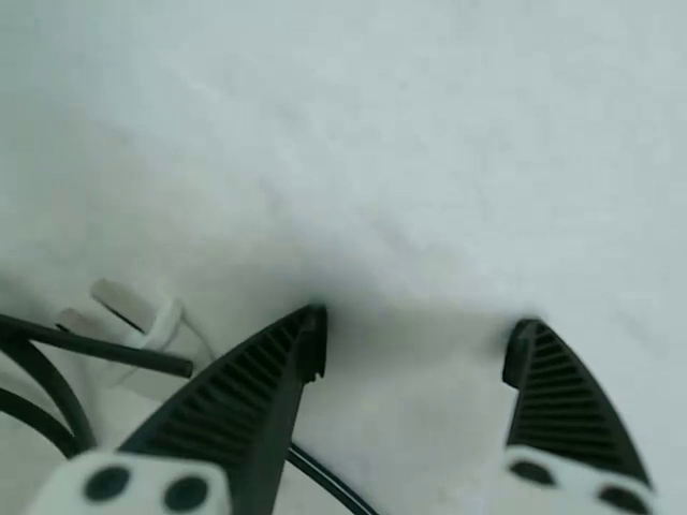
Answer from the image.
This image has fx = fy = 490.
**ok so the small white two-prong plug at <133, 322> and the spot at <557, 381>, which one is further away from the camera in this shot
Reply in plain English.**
When the small white two-prong plug at <133, 322> and the spot at <557, 381> are compared by camera distance, the farther is the small white two-prong plug at <133, 322>.

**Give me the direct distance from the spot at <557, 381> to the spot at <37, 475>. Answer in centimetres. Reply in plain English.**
The real-world distance between the spot at <557, 381> and the spot at <37, 475> is approximately 19.2 centimetres.

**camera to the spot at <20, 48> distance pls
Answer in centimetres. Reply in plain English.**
The spot at <20, 48> has a depth from the camera of 12.6 centimetres.

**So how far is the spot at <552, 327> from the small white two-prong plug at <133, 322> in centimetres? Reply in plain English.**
The 3D distance between the spot at <552, 327> and the small white two-prong plug at <133, 322> comes to 12.5 centimetres.

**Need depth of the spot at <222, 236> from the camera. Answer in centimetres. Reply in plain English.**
Seen from the camera, the spot at <222, 236> lies at a depth of 14.5 centimetres.

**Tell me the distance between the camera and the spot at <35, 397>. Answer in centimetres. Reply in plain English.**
The range from the camera to the spot at <35, 397> is 16.9 centimetres.

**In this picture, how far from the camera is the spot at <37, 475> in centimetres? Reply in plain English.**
The camera sees the spot at <37, 475> at a depth of 18.8 centimetres.

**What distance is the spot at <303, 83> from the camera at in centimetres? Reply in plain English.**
The distance between the lens and the spot at <303, 83> is 12.6 centimetres.

